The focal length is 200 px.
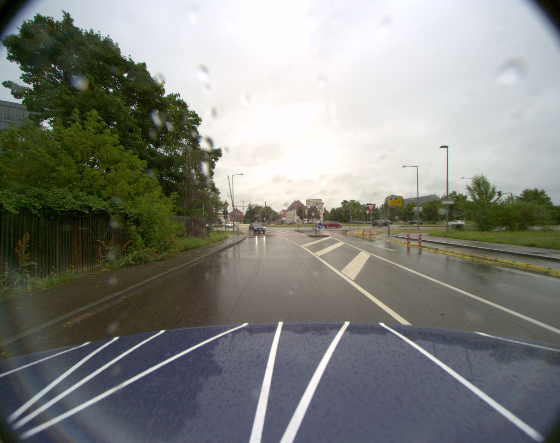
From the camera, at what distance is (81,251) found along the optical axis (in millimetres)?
6019

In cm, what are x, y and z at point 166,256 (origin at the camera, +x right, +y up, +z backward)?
(-481, -137, -822)

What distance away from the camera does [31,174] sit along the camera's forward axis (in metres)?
8.10

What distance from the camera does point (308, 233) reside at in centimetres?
2620

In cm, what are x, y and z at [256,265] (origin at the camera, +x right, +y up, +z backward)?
(-99, -166, -781)

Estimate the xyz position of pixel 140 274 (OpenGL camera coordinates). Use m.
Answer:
(-4.57, -1.65, -6.37)

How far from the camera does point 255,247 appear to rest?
13.8 meters

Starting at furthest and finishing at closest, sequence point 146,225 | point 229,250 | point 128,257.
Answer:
point 229,250
point 146,225
point 128,257

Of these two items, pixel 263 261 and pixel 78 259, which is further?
pixel 263 261

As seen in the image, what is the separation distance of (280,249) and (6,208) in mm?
10460

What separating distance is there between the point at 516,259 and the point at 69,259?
16744 millimetres

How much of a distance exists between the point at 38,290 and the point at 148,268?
9.45 feet

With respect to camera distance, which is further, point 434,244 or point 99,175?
point 434,244

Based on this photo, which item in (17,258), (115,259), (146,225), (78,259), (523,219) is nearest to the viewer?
(17,258)

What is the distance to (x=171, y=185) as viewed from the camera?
62.0ft

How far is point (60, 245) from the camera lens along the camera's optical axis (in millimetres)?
5460

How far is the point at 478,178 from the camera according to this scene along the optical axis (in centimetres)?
2122

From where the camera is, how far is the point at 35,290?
4.59 m

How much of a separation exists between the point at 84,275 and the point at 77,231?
1.36 meters

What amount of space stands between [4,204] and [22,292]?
2.09 metres

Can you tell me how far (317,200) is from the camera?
77.0ft

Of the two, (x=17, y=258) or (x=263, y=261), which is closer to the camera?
(x=17, y=258)

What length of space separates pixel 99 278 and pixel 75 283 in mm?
644
